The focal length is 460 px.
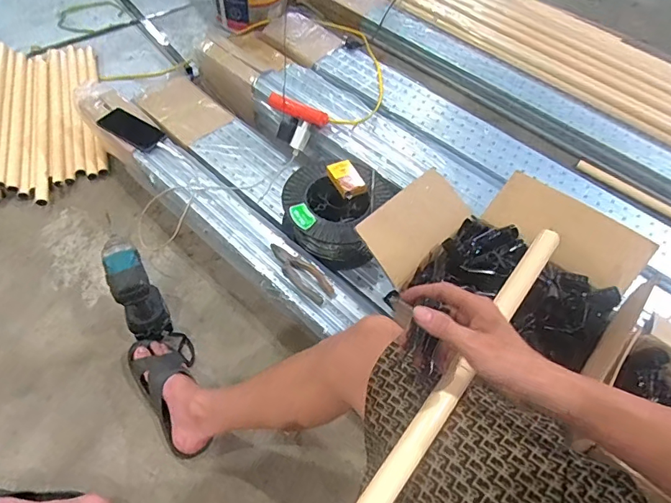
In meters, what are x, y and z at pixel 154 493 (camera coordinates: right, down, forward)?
(-0.319, 0.426, 0.811)

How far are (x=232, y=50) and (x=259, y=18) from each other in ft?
1.28

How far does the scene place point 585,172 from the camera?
53.62 inches

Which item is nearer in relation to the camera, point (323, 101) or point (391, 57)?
point (323, 101)

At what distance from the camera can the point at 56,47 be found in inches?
57.73

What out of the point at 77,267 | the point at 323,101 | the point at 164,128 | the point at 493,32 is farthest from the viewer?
the point at 493,32

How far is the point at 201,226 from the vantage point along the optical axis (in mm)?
977

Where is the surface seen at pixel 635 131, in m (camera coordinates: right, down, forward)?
(0.880, -0.352, 1.350)

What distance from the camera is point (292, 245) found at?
971 millimetres

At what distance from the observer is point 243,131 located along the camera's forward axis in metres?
1.24

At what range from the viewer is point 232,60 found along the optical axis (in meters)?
1.28

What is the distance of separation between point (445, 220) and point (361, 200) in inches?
7.99

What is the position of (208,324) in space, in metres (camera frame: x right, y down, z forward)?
(-0.277, 0.159, 1.004)

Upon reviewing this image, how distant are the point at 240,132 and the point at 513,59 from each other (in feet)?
3.01

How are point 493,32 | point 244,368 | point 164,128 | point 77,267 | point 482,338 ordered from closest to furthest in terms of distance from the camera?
point 482,338, point 244,368, point 77,267, point 164,128, point 493,32

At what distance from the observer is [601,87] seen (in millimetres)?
1410

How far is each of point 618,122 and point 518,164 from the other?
1.279ft

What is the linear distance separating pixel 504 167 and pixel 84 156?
111.8 centimetres

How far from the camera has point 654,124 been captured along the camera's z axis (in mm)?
1342

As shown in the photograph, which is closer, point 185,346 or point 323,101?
point 185,346

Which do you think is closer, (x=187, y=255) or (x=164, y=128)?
(x=187, y=255)

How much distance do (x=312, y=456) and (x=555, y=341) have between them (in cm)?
48.4

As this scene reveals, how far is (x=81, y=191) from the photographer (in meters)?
1.18
